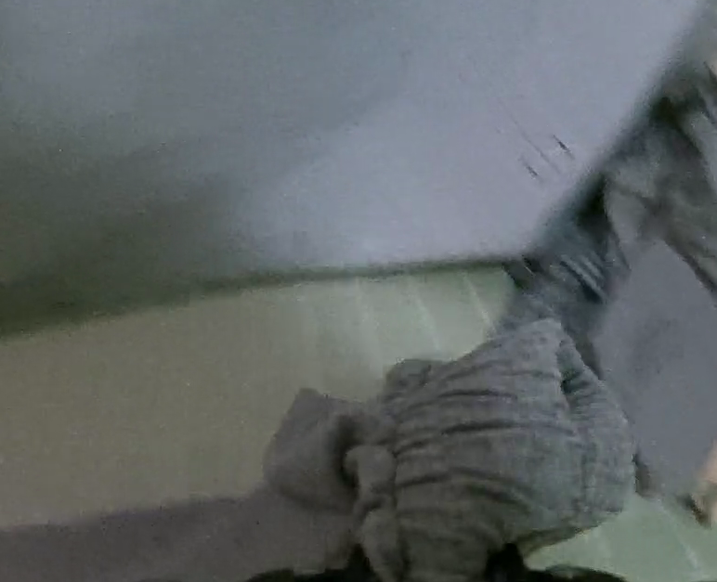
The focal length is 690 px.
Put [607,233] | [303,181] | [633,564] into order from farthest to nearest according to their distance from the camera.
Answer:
[303,181] > [607,233] > [633,564]

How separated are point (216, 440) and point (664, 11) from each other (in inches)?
14.57

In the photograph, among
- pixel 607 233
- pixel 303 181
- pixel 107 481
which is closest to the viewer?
pixel 107 481

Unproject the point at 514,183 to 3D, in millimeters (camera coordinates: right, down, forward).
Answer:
(97, -69, 425)

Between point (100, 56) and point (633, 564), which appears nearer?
point (633, 564)

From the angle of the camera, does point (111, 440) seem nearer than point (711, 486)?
No

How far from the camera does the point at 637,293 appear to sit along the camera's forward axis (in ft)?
1.10

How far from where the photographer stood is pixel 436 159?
0.43 metres

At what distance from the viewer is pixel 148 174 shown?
1.407ft

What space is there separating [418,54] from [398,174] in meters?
0.08

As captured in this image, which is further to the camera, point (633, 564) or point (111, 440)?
point (111, 440)

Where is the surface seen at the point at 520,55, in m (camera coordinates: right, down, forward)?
(0.097, -0.149, 0.404)

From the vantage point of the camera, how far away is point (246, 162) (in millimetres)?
441

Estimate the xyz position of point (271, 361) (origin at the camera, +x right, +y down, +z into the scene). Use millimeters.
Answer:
(-53, 42, 417)

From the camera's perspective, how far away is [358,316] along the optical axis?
1.481 feet

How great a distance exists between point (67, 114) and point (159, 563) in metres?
0.27

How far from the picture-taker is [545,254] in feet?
1.39

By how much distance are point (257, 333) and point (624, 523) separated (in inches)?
10.17

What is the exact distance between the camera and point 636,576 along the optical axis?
0.851ft

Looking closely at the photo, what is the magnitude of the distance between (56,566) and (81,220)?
0.772 ft

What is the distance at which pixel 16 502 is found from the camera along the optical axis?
326 mm

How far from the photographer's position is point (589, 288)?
379 mm

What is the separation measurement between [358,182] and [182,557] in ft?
0.86
